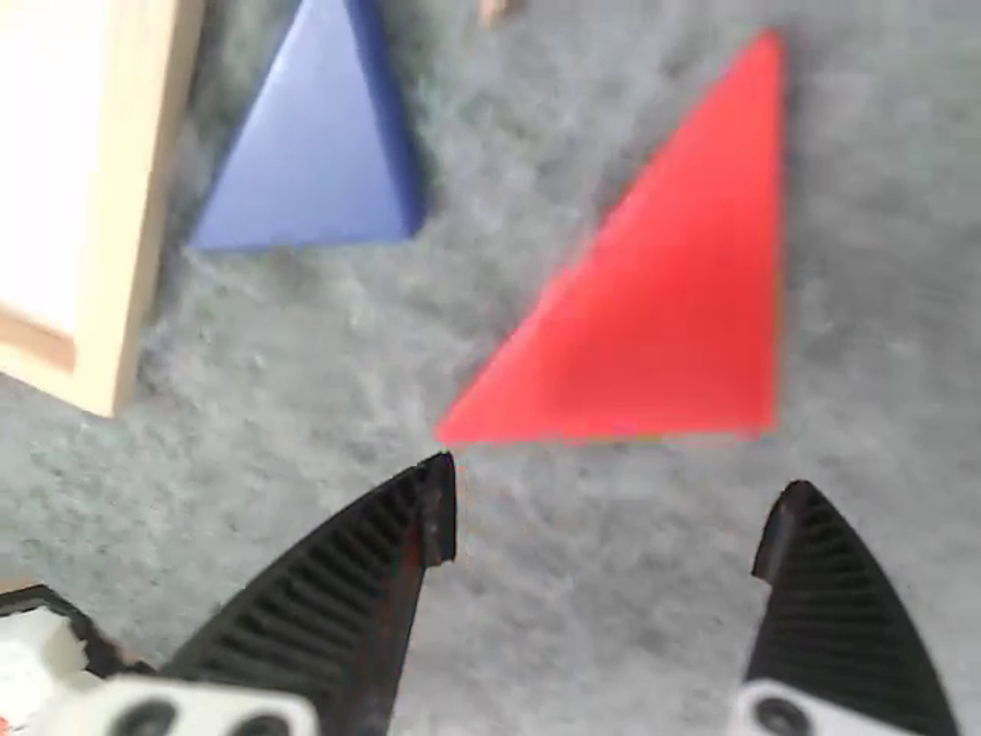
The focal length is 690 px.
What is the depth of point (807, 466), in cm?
14.8
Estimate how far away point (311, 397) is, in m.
0.16
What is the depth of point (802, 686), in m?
0.08
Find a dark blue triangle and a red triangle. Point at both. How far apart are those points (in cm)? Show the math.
Dark blue triangle: at (322, 167), depth: about 12.2 cm
Red triangle: at (649, 341), depth: about 13.0 cm
Gap across the image: about 6.6 cm
Depth gap = 13.0 - 12.2 = 0.8 cm
Straight-line distance = sqrt(gap across the image^2 + depth gap^2) = sqrt(6.6^2 + 0.8^2) = 6.6 cm
